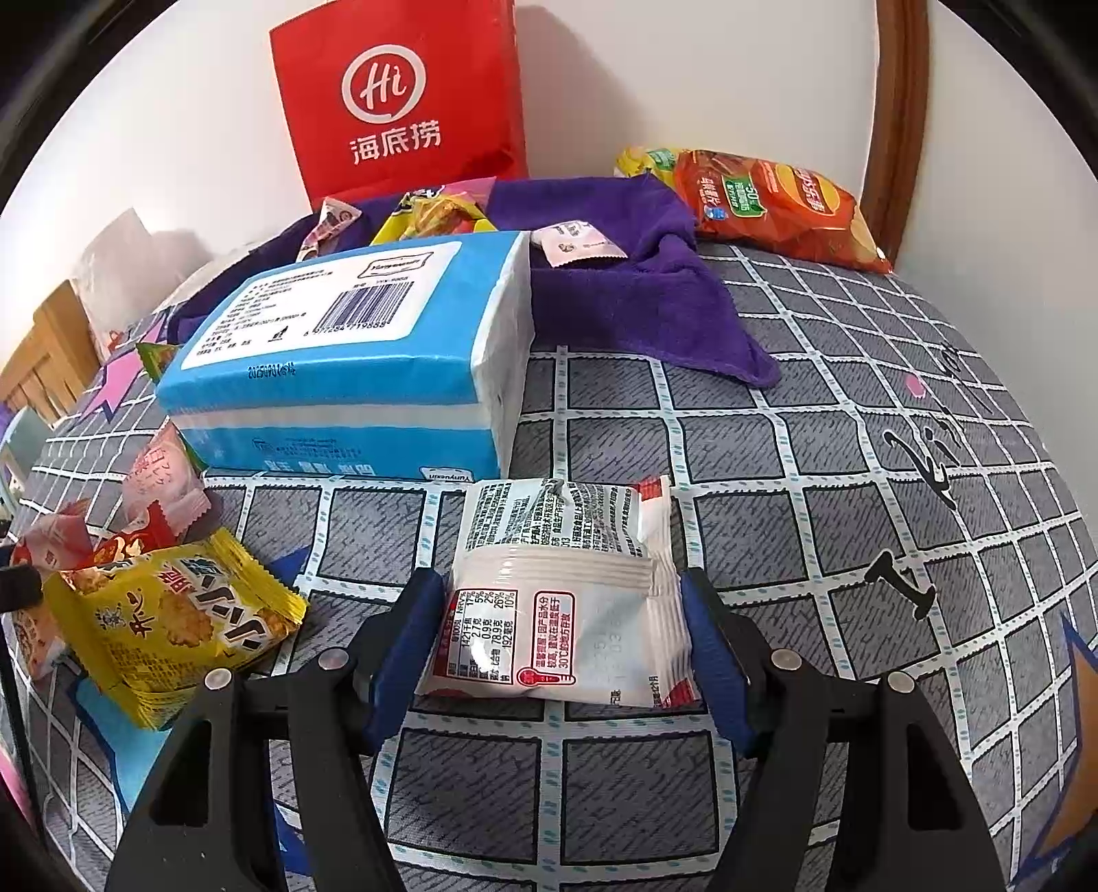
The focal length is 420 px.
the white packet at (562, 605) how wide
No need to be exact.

6 cm

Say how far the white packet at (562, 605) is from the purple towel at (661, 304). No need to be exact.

13 cm

